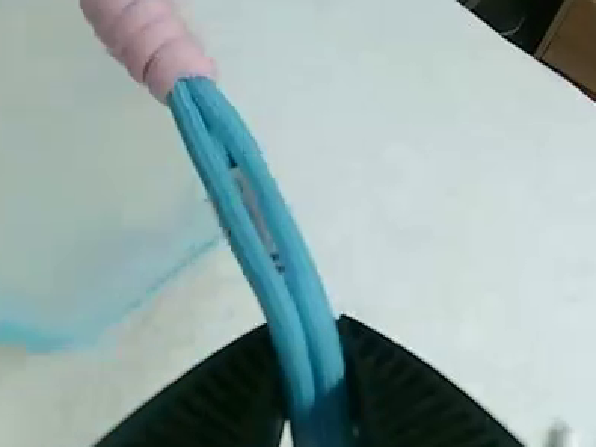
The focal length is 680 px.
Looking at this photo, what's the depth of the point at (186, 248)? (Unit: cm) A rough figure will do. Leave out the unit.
43
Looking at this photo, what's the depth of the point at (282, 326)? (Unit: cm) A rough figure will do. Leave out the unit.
12
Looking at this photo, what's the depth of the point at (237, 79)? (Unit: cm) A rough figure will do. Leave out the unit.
50
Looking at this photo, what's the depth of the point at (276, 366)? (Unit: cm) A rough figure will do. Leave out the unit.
12
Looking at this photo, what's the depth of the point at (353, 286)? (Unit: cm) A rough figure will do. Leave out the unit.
43
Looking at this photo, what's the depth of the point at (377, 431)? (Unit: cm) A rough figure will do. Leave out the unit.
10
